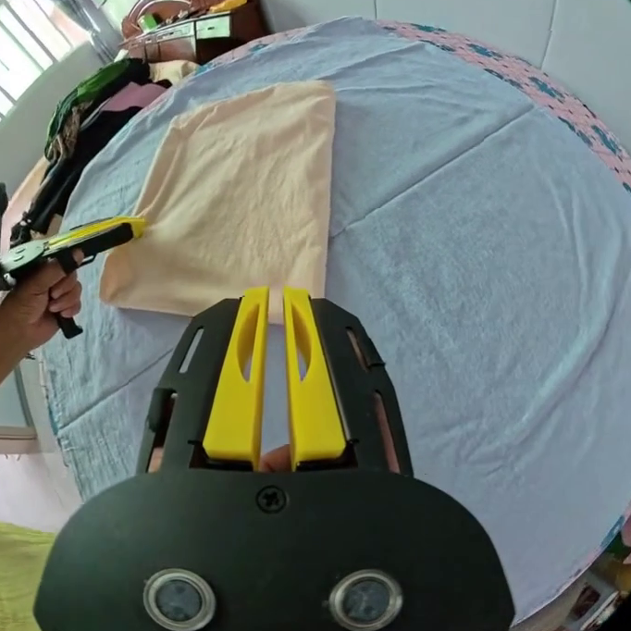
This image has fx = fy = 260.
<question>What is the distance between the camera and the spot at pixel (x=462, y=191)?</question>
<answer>That's 0.239 metres.</answer>
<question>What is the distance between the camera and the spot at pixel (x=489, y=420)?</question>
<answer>That's 0.181 metres.</answer>
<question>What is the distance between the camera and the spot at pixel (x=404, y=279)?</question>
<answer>That's 0.222 metres.</answer>
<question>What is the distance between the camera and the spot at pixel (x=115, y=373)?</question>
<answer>That's 0.235 metres.</answer>
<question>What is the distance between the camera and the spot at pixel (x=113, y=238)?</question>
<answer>That's 0.209 metres.</answer>
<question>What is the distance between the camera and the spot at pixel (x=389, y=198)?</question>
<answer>That's 0.246 metres.</answer>
